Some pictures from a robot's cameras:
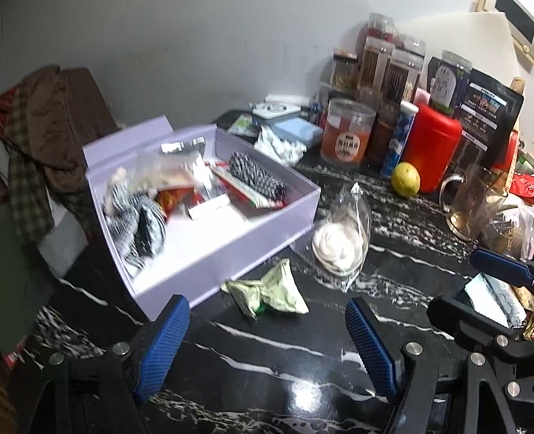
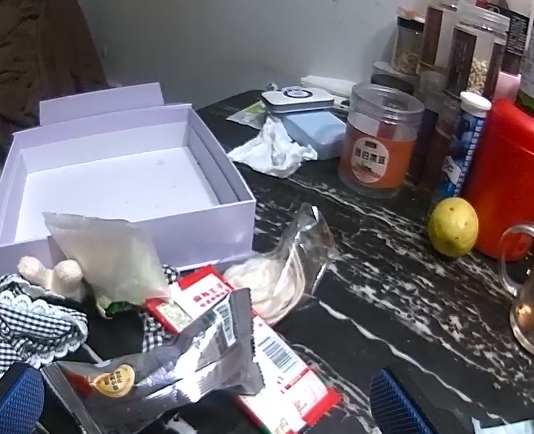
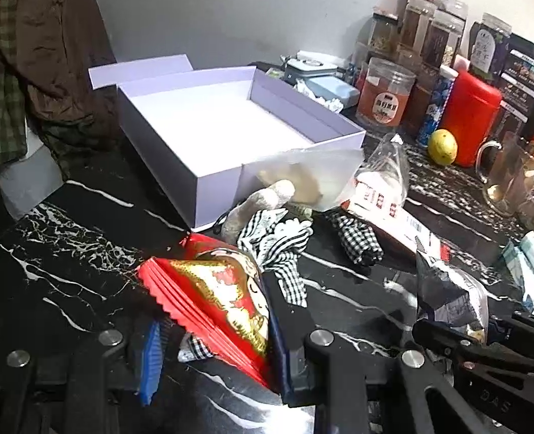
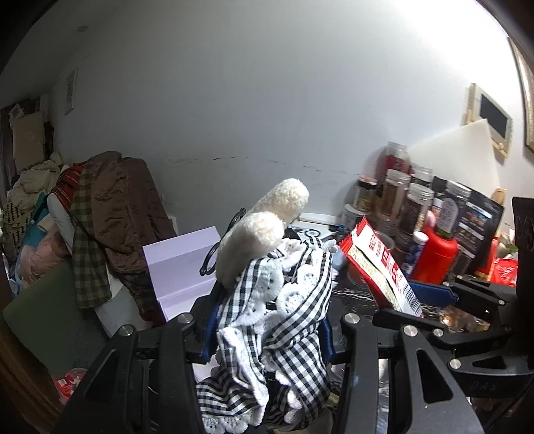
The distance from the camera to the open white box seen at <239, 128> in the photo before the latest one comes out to 40.1 cm.
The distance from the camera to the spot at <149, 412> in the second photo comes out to 17.6 cm.
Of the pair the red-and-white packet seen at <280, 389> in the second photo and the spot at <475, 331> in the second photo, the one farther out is the spot at <475, 331> in the second photo.
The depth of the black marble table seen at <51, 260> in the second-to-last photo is 20.5 cm.
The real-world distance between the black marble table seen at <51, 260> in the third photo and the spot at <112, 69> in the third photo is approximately 46.4 cm.
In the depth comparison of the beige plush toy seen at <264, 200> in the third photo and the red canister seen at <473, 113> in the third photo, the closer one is the beige plush toy.
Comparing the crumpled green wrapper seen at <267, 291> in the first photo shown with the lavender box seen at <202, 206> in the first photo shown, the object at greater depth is the lavender box.
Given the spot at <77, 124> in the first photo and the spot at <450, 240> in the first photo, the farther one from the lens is the spot at <77, 124> in the first photo.
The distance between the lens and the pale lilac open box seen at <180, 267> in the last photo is 40.7 cm.
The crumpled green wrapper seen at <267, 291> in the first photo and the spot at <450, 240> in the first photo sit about 30.9 cm from each other.
